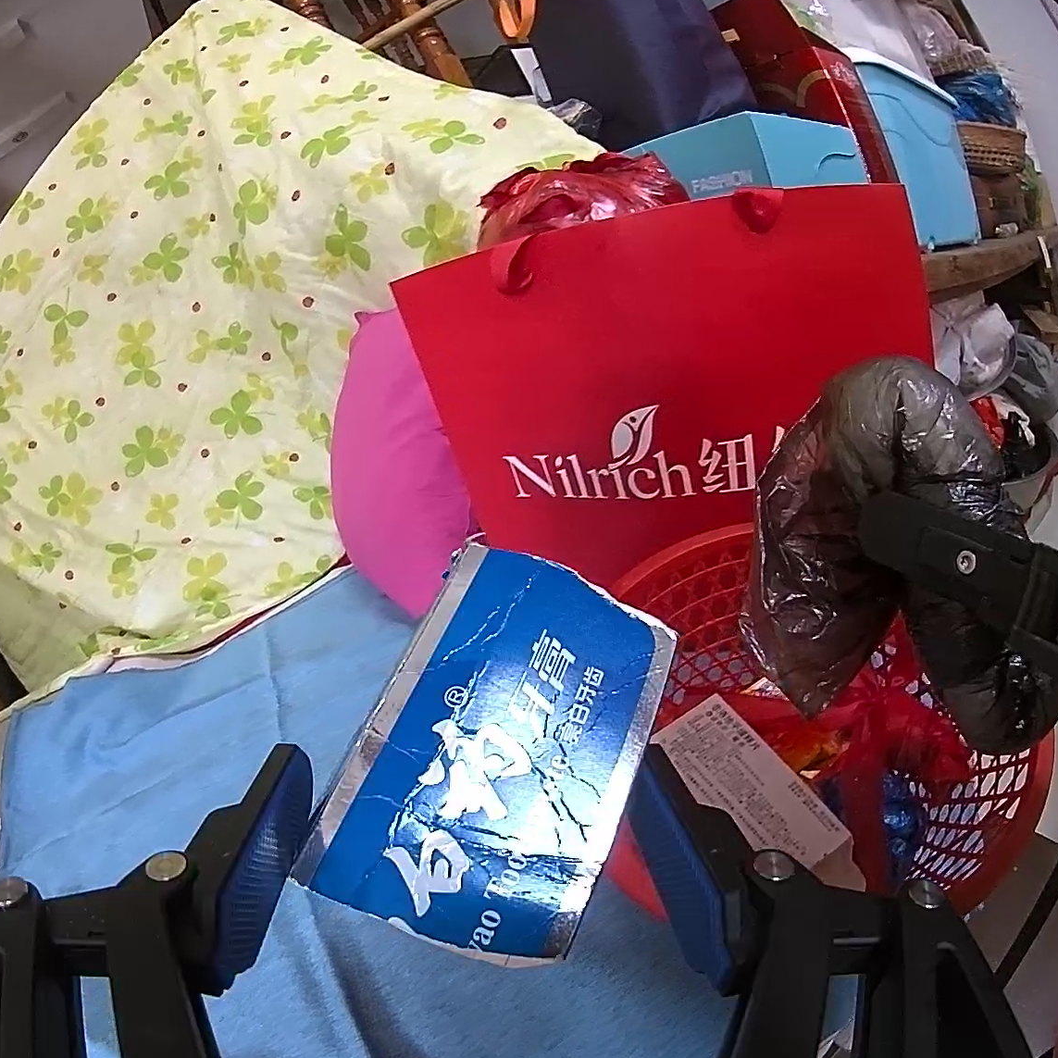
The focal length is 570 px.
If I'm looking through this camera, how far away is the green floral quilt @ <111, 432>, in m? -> The depth is 0.926m.
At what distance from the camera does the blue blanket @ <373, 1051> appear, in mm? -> I'd estimate 241mm.
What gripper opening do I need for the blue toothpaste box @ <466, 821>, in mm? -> Maybe 49mm.
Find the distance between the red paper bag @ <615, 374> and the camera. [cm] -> It's about 28.5cm away.
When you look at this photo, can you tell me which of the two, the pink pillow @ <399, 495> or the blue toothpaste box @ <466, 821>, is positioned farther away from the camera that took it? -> I think the pink pillow.
